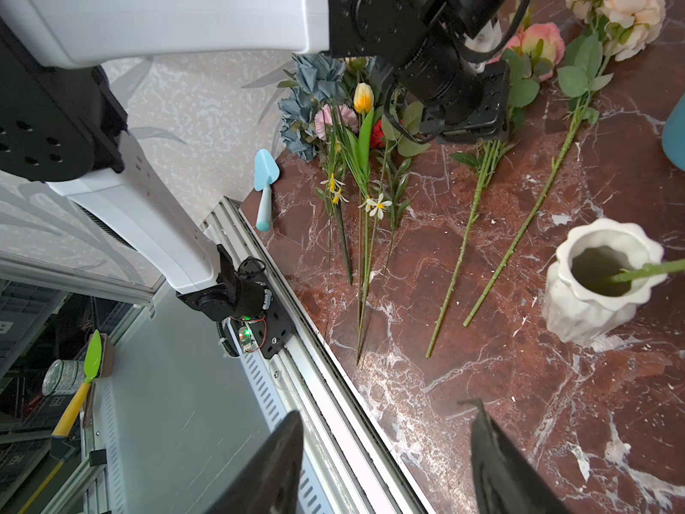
Measured left/right from the fingertips, the stem at 478,193 sits 12.5 cm to the right.
The distance from the fingertips to the white vase is 16.0 cm.
In the gripper's forward direction, the gap from the tips to the stem at 478,193 measures 33.0 cm.
